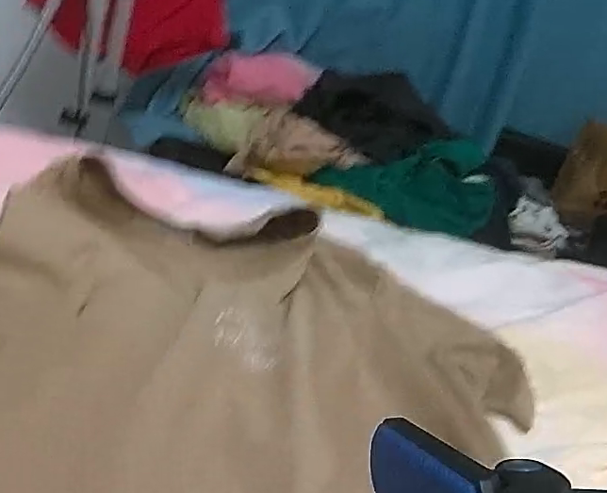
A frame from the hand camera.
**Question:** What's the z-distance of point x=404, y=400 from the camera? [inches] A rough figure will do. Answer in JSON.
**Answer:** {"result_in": 19}

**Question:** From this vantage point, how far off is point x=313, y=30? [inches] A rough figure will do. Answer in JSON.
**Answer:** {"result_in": 67}

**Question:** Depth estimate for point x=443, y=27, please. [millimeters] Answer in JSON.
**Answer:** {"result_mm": 1832}

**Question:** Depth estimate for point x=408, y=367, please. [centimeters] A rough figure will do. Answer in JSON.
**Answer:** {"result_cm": 50}

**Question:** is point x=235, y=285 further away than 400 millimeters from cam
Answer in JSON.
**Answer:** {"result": true}

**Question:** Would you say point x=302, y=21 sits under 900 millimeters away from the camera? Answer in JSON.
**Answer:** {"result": false}

